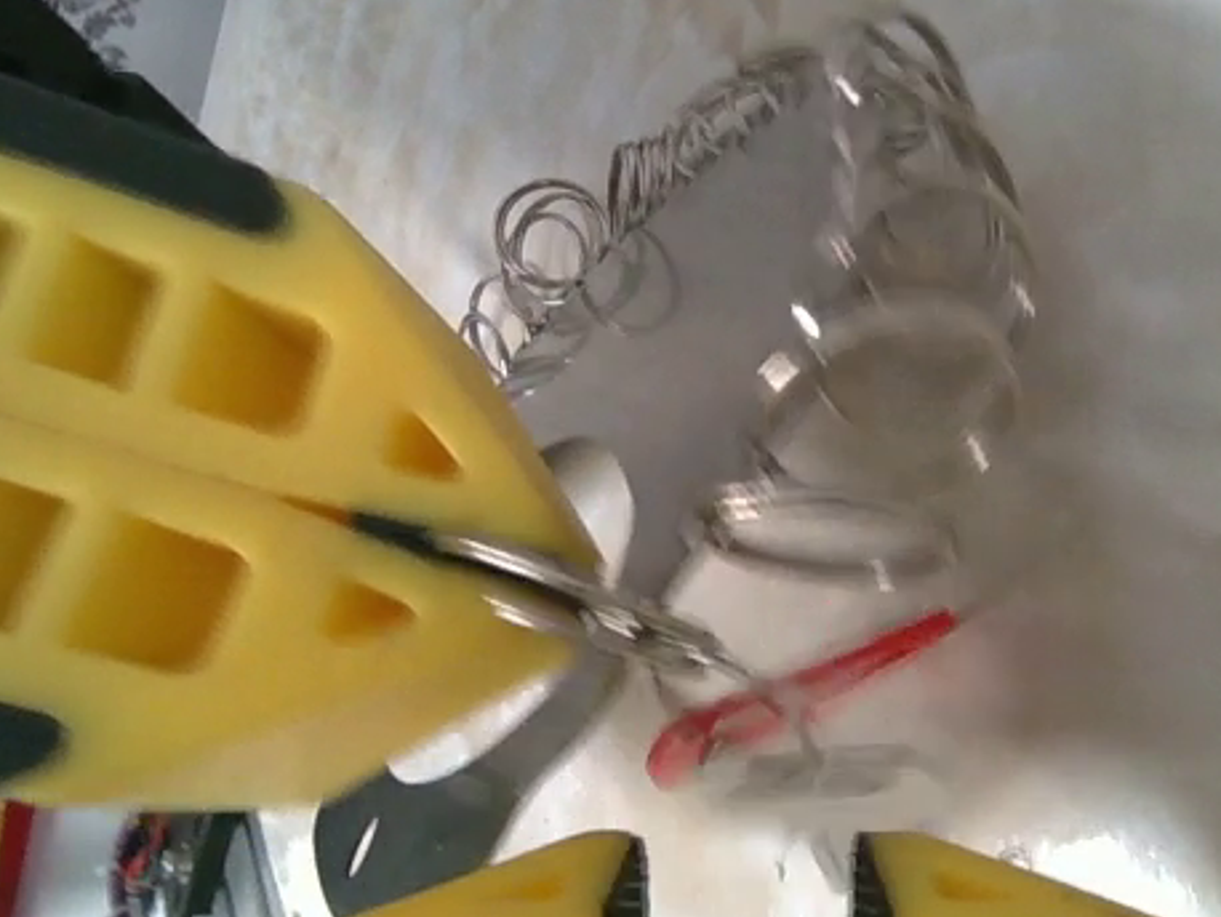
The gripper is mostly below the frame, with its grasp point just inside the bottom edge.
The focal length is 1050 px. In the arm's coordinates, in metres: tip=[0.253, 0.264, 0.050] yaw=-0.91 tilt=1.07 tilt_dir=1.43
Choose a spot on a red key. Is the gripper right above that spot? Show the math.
Red key: pixel (803, 681)
Where the gripper would land: (1026, 852)
Error right in the image ≈ -0.036 m
Error up in the image ≈ 0.020 m
Image right, in the arm's axes = (cos(yaw), sin(yaw)) = (cos(-0.91), sin(-0.91)) = (0.614, -0.790)
Image up, in the arm's axes = (-sin(yaw), cos(yaw)) = (0.790, 0.614)
Move = error right × image right + error up × image up = -0.036 × (0.614, -0.790) + 0.020 × (0.790, 0.614) = (-0.006, 0.041) m
New position = tip + move = (0.253, 0.264) + (-0.006, 0.041) = (0.247, 0.305) m
Distance to move = √((-0.006)² + 0.041²) = 0.041 m
Lined up (within 0.02 m)? 0.041 ≥ 0.02, so no
